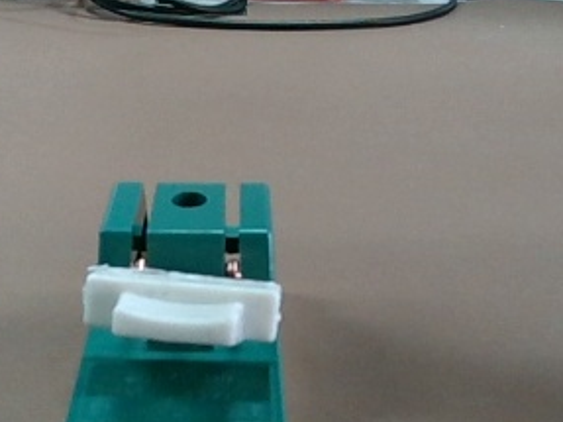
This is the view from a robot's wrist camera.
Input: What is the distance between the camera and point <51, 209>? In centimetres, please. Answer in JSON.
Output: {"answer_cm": 28}
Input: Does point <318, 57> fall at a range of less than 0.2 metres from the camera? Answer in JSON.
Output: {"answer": false}
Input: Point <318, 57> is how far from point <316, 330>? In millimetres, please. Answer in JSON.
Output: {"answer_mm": 276}
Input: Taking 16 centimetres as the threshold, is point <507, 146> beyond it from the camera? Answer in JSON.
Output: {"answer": true}
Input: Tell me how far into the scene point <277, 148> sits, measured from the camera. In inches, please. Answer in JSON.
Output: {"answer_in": 13}
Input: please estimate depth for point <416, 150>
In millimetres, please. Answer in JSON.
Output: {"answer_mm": 344}
